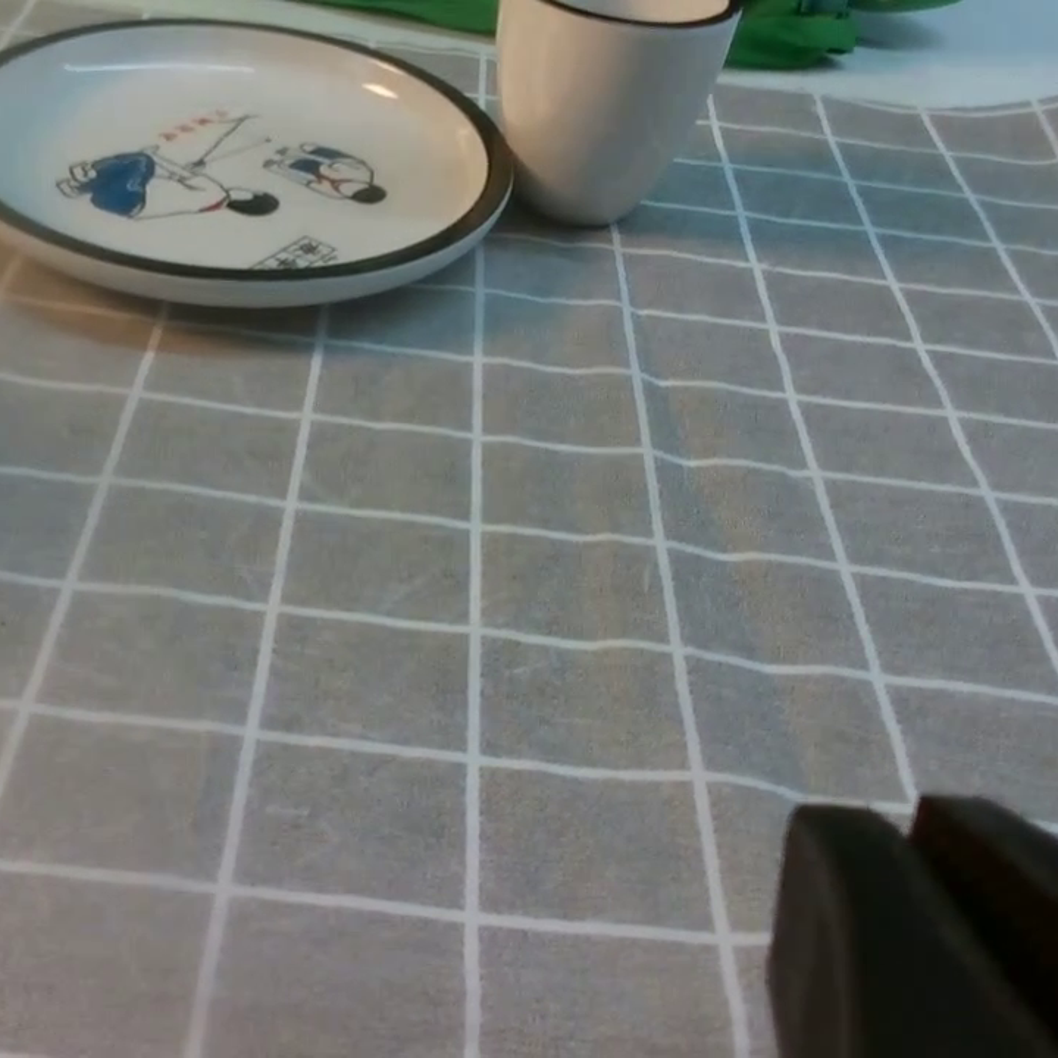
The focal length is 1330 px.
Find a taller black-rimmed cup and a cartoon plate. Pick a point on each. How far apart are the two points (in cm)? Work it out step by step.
Taller black-rimmed cup: pixel (610, 63), depth ≈ 42.5 cm
Cartoon plate: pixel (218, 163), depth ≈ 46.8 cm
Offset across the image ≈ 13.2 cm
Depth offset = 46.8 - 42.5 = 4.3 cm
Total distance = sqrt(offset across the image^2 + depth offset^2) = sqrt(13.2^2 + 4.3^2) = 13.9 cm
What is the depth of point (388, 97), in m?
0.502
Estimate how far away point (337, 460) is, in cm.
36.4
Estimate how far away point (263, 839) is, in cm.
26.9
